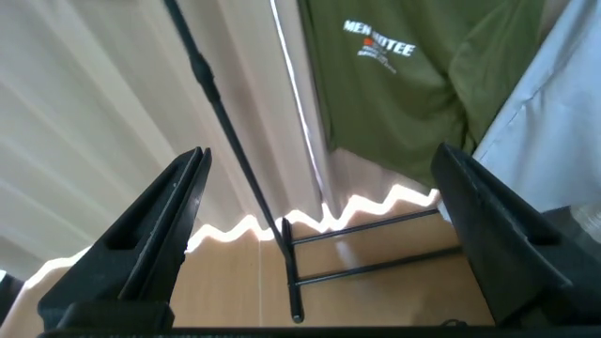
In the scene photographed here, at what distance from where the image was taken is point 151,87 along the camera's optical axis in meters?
0.748

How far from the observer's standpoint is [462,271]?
1.002m

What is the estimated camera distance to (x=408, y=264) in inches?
41.80

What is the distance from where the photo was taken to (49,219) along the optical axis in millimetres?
1146

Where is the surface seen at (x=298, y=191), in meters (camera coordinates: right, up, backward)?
(0.001, -0.076, -1.103)

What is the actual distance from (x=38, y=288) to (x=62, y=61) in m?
1.233

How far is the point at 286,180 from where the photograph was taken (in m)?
1.060

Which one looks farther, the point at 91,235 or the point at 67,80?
the point at 91,235

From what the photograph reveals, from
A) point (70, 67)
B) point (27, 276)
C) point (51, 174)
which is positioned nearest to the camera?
point (70, 67)

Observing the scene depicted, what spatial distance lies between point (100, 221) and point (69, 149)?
0.406 meters

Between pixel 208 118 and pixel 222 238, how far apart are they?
25.60 inches

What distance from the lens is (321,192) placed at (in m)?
1.120

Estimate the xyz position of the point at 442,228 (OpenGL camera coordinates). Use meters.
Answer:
(0.527, -0.214, -1.112)

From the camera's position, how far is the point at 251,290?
114.6cm

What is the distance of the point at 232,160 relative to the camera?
962 millimetres

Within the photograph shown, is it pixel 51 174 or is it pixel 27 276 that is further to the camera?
pixel 27 276

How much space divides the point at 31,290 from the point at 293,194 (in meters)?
1.297

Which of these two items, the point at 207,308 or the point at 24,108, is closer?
the point at 24,108

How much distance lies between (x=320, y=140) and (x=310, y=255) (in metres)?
0.505

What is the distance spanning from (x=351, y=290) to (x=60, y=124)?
3.311 feet

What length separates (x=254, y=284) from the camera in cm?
115.7

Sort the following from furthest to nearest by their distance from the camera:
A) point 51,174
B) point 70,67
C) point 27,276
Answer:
point 27,276 → point 51,174 → point 70,67

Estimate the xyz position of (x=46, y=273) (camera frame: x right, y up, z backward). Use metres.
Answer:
(-1.178, -0.487, -1.427)
